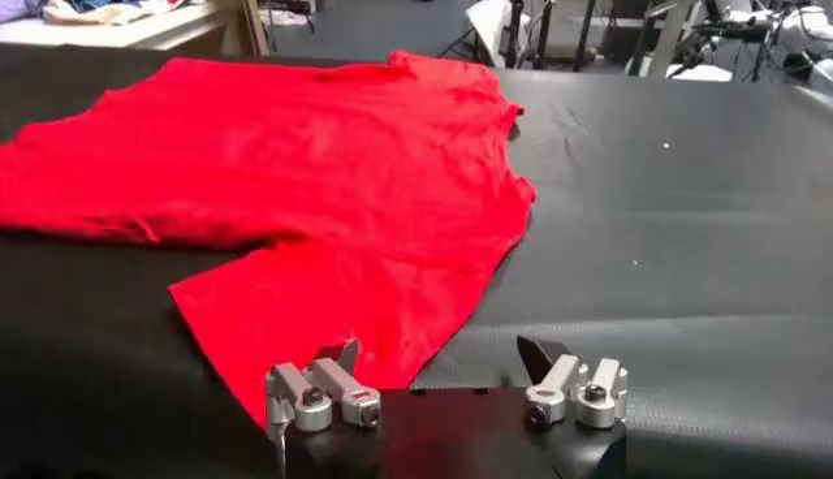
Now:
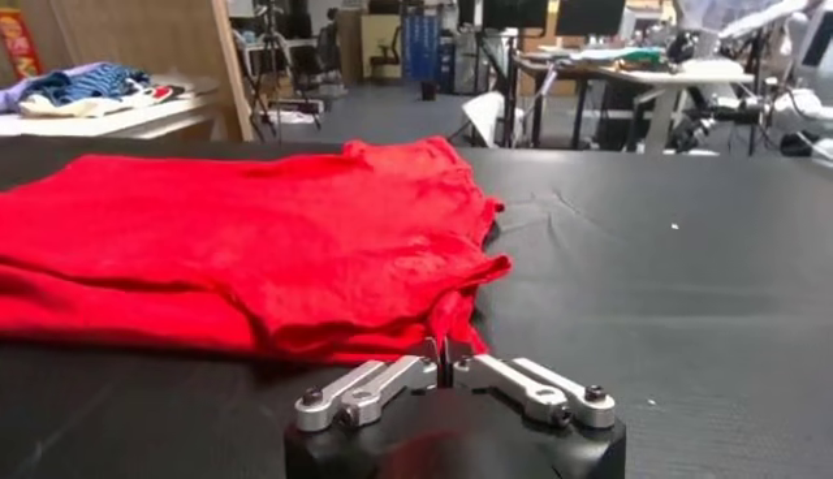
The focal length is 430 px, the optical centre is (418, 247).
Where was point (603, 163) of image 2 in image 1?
[610, 86]
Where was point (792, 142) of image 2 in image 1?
[795, 61]
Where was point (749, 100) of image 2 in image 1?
[759, 16]
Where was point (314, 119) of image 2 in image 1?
[307, 20]
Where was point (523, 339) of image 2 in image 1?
[549, 224]
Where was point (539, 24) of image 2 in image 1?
out of view
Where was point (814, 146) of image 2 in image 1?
[815, 65]
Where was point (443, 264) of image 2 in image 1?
[488, 171]
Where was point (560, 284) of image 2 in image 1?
[575, 188]
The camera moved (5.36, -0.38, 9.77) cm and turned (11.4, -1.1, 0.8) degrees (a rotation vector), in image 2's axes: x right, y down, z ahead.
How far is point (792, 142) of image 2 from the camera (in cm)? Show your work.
Same point in image 1: (795, 61)
Lens distortion: small
Corrected for the turn = (795, 61) rotated by (-11.4, 1.1, -0.8) degrees = (783, 149)
Shift in x = 783 - 792 = -9 px, too small to triangulate
Estimated depth ≈ 150.9 cm
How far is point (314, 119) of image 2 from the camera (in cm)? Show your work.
Same point in image 1: (307, 20)
Lens distortion: small
Corrected for the turn = (307, 20) rotated by (-11.4, 1.1, -0.8) degrees = (322, 122)
Shift in x = 322 - 314 = 8 px, too small to triangulate
Estimated depth ≈ 451.7 cm
